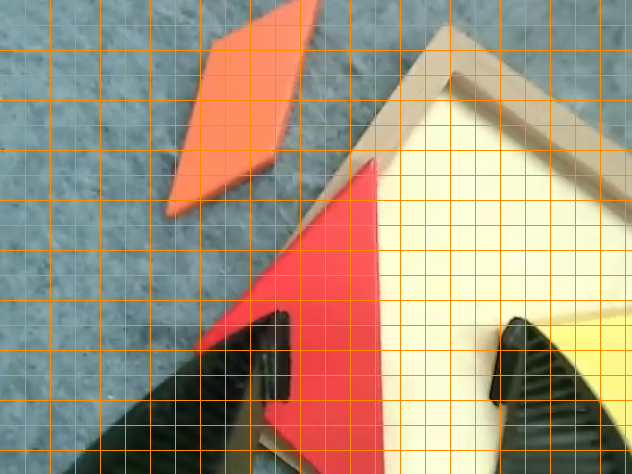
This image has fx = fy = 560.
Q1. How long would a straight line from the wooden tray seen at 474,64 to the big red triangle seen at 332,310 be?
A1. That's roughly 77 millimeters.

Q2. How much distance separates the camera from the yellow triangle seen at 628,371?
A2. The camera is 148 millimeters from the yellow triangle seen at 628,371.

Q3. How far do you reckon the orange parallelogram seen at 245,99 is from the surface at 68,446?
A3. I'd say 109 millimeters.

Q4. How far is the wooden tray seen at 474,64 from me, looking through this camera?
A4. It's 150 millimeters away.

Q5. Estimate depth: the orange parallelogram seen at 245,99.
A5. The orange parallelogram seen at 245,99 sits about 153 millimeters away.

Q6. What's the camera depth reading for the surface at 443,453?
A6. Roughly 156 millimeters.

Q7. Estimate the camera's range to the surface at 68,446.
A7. It's 160 millimeters away.

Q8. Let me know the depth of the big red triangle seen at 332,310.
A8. Its depth is about 140 millimeters.

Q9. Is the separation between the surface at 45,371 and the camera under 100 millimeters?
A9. No

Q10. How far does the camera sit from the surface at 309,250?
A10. Roughly 140 millimeters.

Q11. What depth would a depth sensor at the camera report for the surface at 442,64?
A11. Its depth is about 151 millimeters.

